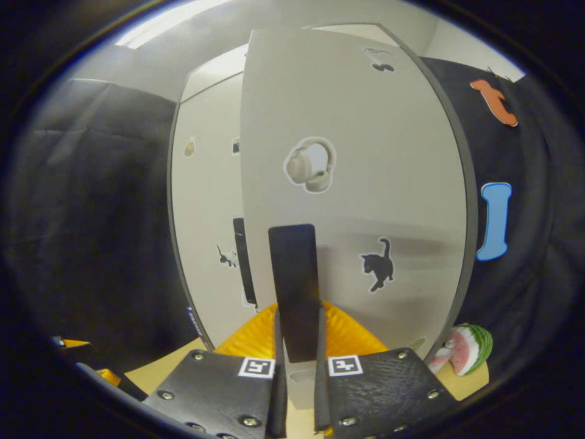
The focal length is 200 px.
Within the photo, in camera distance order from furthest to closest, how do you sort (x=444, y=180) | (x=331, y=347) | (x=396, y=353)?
(x=444, y=180)
(x=331, y=347)
(x=396, y=353)

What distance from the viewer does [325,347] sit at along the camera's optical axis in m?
0.077

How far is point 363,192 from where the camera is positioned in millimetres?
139

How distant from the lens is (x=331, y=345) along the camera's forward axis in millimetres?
81

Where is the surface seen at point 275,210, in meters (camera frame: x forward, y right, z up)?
(0.151, -0.013, 0.008)

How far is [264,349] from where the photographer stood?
3.05 inches

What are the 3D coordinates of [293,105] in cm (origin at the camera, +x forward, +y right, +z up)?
(14.4, 0.0, 11.2)

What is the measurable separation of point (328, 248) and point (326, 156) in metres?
0.081

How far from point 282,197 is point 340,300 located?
0.108 metres

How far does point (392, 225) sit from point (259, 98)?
17.3cm

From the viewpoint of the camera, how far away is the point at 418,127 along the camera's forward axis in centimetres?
12.8

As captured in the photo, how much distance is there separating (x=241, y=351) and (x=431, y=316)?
0.181 m

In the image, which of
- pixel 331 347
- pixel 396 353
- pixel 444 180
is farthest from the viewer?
pixel 444 180

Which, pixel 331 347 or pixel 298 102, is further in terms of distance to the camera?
pixel 298 102

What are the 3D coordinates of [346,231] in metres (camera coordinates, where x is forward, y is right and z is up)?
(0.144, 0.041, -0.011)

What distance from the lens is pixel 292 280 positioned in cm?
12.3

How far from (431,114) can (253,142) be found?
0.568 feet

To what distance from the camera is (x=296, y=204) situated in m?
0.149

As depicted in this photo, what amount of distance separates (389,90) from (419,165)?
0.090 m

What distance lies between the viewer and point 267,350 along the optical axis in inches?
2.99

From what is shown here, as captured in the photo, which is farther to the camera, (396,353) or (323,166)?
(323,166)

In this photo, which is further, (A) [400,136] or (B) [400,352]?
(A) [400,136]

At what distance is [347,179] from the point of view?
141 millimetres
